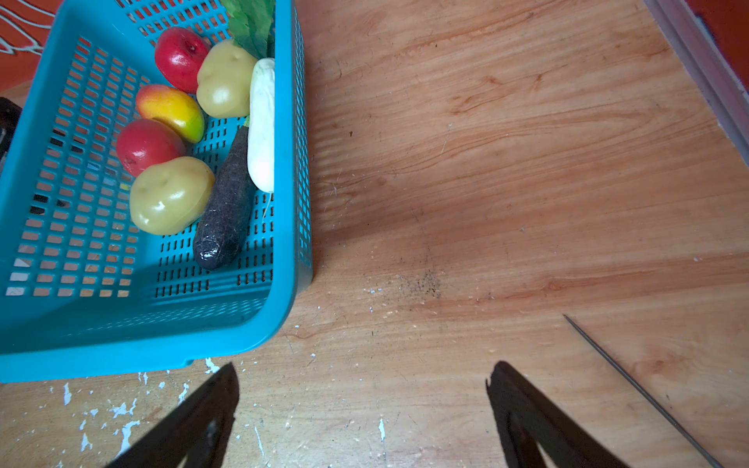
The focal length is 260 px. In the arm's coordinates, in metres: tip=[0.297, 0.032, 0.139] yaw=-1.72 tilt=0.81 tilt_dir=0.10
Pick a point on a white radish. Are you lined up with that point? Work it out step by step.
White radish: pixel (261, 155)
Spot straight below the gripper: (402, 342)
Error right in the picture ≈ -0.113 m
Error up in the picture ≈ 0.148 m
Picture right, in the arm's axes = (cos(yaw), sin(yaw)) = (cos(-1.72), sin(-1.72)) = (-0.149, -0.989)
Picture up, in the arm's axes = (-sin(yaw), cos(yaw)) = (0.989, -0.149)
Move = error right × picture right + error up × picture up = -0.113 × (-0.149, -0.989) + 0.148 × (0.989, -0.149) = (0.163, 0.090) m
Target = tip + move = (0.297, 0.032) + (0.163, 0.090) = (0.460, 0.122) m
Length of the move = √(0.163² + 0.090²) = 0.186 m
Lined up (within 0.02 m)? 0.186 ≥ 0.02, so no
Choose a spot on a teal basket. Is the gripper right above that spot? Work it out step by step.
Teal basket: pixel (110, 303)
Spot straight below the gripper: (402, 342)
Error right in the picture ≈ -0.279 m
Error up in the picture ≈ 0.031 m
Picture right, in the arm's axes = (cos(yaw), sin(yaw)) = (cos(-1.72), sin(-1.72)) = (-0.149, -0.989)
Picture up, in the arm's axes = (-sin(yaw), cos(yaw)) = (0.989, -0.149)
Move = error right × picture right + error up × picture up = -0.279 × (-0.149, -0.989) + 0.031 × (0.989, -0.149) = (0.072, 0.271) m
Target = tip + move = (0.297, 0.032) + (0.072, 0.271) = (0.369, 0.303) m
Length of the move = √(0.072² + 0.271²) = 0.280 m
Lined up (within 0.02 m)? 0.280 ≥ 0.02, so no
